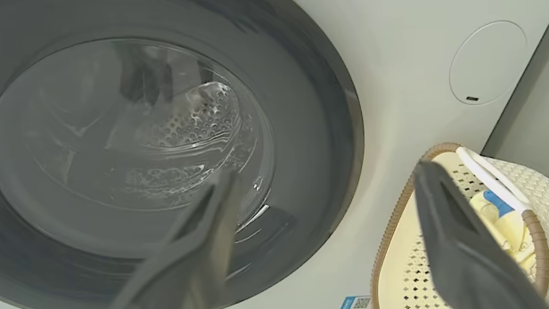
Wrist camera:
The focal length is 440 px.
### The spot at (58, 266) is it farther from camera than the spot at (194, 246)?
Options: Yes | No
Yes

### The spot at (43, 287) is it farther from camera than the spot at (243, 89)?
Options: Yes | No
Yes

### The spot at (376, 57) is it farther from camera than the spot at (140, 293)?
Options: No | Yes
Yes

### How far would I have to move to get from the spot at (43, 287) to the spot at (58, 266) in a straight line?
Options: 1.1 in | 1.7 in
1.1 in

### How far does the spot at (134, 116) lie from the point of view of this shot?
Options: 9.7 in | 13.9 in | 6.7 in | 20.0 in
20.0 in

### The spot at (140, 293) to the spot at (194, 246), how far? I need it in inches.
0.5 in.

